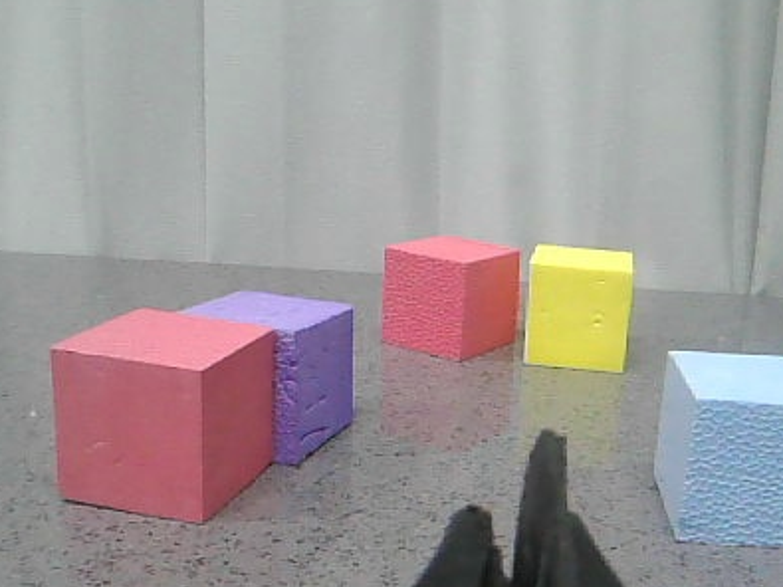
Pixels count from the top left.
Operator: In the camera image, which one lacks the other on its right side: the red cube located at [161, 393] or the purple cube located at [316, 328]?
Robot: the purple cube
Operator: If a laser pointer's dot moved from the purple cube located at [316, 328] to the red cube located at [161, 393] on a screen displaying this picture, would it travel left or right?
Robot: left
